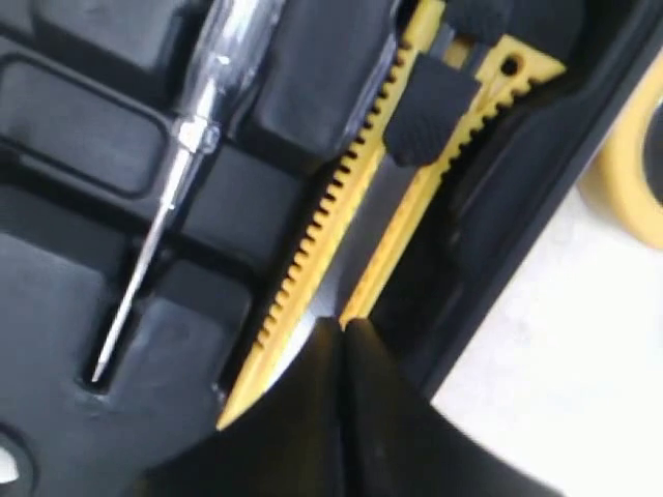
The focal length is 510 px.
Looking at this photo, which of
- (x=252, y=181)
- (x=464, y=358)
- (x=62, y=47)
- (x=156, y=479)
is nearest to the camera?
(x=156, y=479)

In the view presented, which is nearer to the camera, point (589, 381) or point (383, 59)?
point (383, 59)

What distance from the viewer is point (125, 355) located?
0.129 m

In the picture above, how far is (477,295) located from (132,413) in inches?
3.69

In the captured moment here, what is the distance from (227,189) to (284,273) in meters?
0.027

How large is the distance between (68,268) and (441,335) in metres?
0.093

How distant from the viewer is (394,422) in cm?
7.4

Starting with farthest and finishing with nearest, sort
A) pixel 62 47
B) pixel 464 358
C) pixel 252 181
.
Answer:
pixel 464 358, pixel 252 181, pixel 62 47

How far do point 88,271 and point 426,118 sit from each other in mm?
87

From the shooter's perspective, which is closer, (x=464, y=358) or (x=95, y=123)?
(x=95, y=123)

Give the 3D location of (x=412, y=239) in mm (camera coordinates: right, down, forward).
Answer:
(21, 3, 131)

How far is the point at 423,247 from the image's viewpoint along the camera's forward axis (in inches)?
5.18

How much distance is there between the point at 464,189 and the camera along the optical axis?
0.400 feet

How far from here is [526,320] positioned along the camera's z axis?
0.157 meters

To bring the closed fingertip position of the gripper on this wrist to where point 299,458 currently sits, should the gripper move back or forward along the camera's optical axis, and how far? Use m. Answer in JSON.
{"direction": "back", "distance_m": 0.059}

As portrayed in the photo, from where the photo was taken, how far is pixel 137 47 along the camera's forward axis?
0.106 m

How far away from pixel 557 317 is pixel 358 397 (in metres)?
0.098

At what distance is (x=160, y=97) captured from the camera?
0.115 metres

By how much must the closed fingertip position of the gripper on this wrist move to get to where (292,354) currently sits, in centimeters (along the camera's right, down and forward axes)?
(-1.2, 0.0, 1.7)

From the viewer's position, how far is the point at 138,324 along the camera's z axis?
0.414 ft

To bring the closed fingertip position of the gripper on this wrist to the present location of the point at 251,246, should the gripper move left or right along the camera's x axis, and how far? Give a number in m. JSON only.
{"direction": "left", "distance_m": 0.023}

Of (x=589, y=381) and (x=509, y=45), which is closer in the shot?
(x=509, y=45)

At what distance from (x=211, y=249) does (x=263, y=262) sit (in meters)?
0.014

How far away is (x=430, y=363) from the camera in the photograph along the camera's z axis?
0.440 feet

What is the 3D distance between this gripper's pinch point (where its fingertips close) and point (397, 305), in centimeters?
2.6

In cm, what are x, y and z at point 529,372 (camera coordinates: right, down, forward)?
(6.3, 4.6, 16.3)

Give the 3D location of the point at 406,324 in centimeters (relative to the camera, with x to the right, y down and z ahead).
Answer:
(2.0, 2.6, 13.6)
